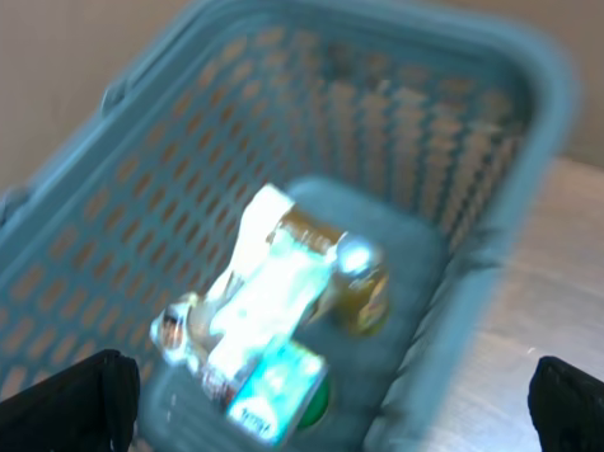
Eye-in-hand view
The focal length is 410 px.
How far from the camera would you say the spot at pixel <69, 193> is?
30.4 cm

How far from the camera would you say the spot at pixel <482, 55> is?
28.0 cm

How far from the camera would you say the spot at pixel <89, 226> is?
32.8 cm

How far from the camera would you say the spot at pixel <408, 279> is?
45.9 cm

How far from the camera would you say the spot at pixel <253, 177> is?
48.0 cm

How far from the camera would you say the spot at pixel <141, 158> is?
34.4 cm

